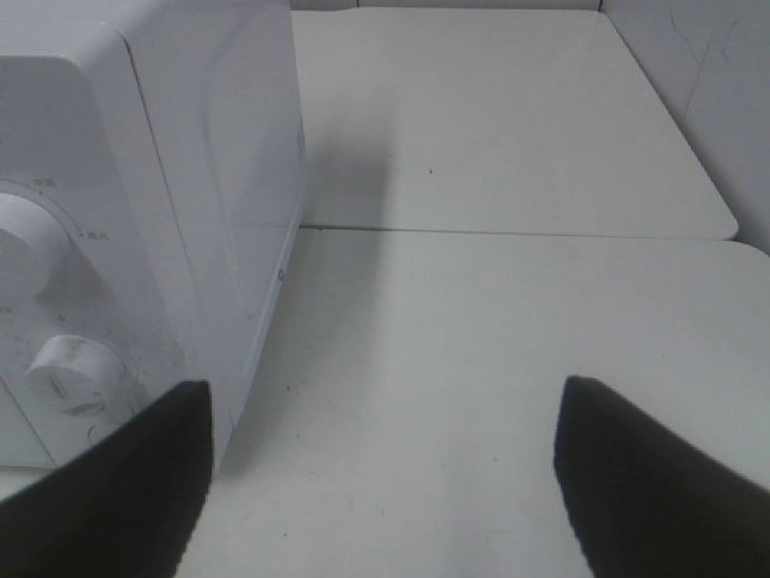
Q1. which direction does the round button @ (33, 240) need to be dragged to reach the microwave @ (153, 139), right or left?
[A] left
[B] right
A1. B

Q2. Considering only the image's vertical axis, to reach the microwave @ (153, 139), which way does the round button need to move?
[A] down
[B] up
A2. B

